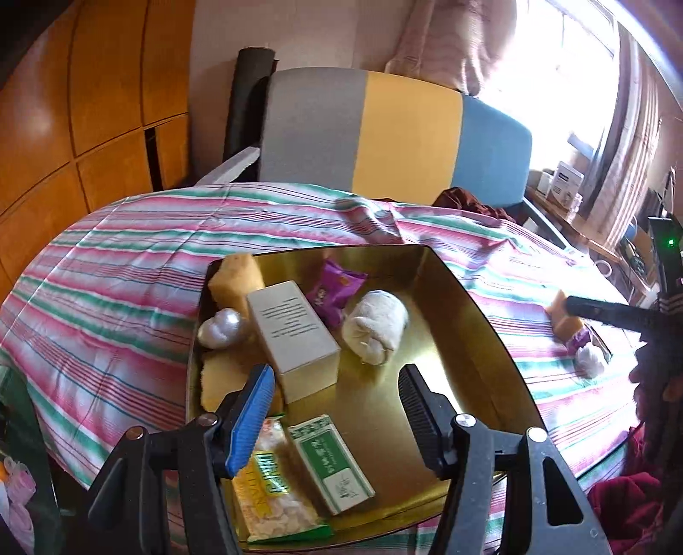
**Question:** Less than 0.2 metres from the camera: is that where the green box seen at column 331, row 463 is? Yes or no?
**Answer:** Yes

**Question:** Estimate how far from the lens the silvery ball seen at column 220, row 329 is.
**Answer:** 0.206 metres

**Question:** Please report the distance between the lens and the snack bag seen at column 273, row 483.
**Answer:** 0.142 metres

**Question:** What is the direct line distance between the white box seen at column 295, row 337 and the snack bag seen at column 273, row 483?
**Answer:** 0.112 metres

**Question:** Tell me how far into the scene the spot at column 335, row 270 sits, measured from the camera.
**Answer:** 0.291 metres

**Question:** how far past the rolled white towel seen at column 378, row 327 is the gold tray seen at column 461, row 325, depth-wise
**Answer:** 0.040 metres

